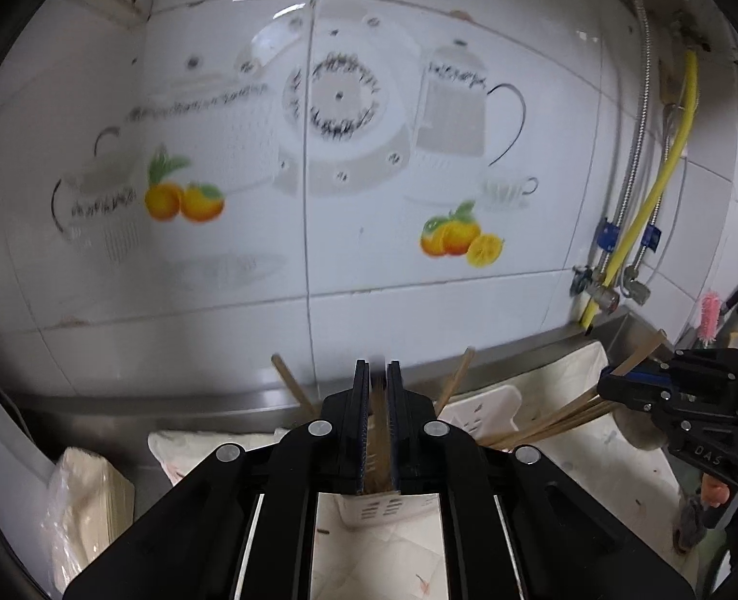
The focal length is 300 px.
In the comparison between the spot at pixel (362, 267) and the spot at pixel (311, 218), the closer to the camera is the spot at pixel (311, 218).
Measured from the camera, the spot at pixel (204, 185) is 177 mm away.
A string stretched from the spot at pixel (213, 458) to the spot at pixel (311, 218) would measure 185 mm.
The estimated depth of the spot at pixel (571, 203) from the camera is 283 mm.
Comparing the spot at pixel (213, 458) with the spot at pixel (320, 169), the object at greater depth is the spot at pixel (320, 169).
